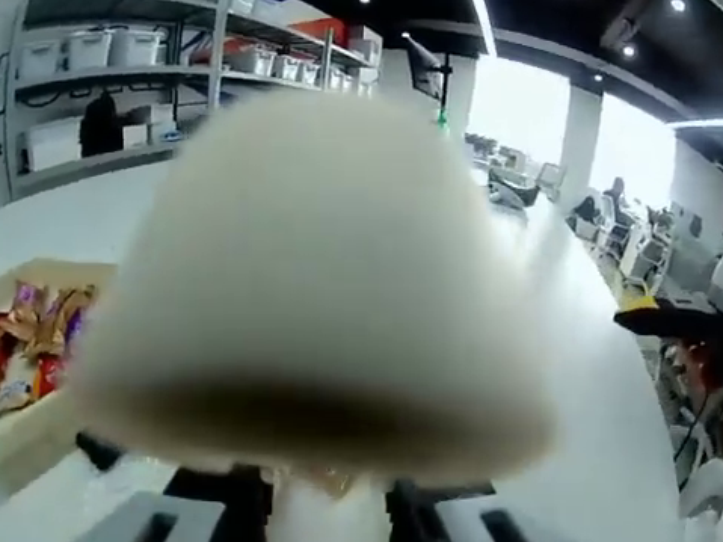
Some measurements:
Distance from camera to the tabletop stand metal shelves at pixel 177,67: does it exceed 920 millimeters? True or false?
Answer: True
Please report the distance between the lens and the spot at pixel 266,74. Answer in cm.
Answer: I'd say 232.5 centimeters.
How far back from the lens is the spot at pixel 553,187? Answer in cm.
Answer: I'd say 422.5 centimeters.
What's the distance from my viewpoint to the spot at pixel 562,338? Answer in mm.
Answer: I'd say 267 millimeters.
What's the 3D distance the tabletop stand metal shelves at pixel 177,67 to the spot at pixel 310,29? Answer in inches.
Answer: approx 103.1 inches
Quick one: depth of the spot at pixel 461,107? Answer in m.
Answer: The spot at pixel 461,107 sits about 4.709 meters away.
